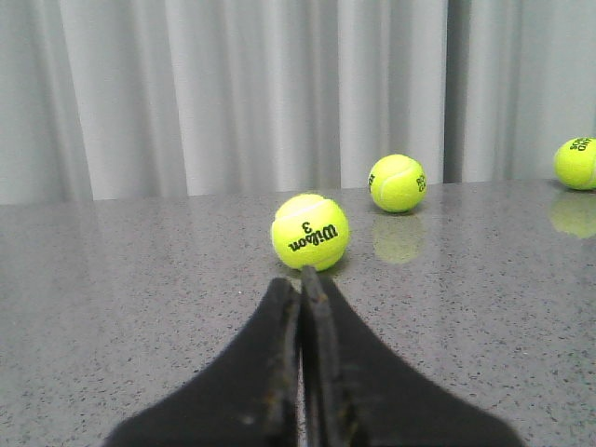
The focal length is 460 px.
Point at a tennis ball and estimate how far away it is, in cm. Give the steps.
Pixel: (309, 227)
Endpoints: (271, 232), (348, 232)
Size in the image = 348 − 271 = 77 px
Real size ≈ 6.6 cm
Distance = focal length × real size / size in the image = 460 × 6.6 / 77 = 39.4 cm
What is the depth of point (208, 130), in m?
0.662
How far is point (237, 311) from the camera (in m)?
0.346
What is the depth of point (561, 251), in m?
0.408
